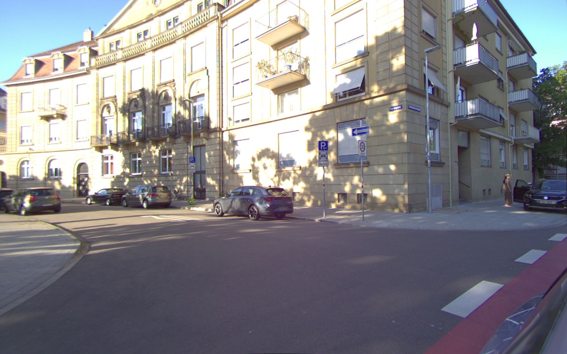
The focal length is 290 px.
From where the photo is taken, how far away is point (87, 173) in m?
32.8

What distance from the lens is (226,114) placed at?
22.4 metres

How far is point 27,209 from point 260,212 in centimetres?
1367

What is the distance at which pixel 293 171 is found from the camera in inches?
708

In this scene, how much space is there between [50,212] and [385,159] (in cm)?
1865

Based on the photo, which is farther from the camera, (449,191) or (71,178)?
(71,178)

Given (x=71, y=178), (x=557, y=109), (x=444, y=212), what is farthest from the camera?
(x=71, y=178)

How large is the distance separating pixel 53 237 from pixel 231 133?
1464cm

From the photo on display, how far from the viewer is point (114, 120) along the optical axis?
3068cm

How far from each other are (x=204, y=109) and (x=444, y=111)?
17.0m

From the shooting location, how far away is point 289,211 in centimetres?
1248

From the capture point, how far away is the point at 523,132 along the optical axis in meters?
27.2

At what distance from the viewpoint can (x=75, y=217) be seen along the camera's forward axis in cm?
1421

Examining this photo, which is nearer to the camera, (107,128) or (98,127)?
(98,127)

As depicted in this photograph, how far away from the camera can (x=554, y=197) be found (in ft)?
43.2

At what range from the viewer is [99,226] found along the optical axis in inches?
438

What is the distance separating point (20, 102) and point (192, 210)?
34613mm

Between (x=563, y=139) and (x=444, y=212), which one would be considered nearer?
(x=444, y=212)

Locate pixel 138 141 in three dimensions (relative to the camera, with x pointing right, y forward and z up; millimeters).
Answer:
(-13517, 28010, 2965)

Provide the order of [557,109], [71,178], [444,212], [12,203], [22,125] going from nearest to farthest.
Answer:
[444,212]
[12,203]
[557,109]
[71,178]
[22,125]

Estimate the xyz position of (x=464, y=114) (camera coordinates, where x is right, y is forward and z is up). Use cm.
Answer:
(1003, 1590, 308)

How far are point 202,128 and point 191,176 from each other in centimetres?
443

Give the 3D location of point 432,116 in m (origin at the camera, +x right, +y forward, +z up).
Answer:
(7.79, 14.93, 2.79)
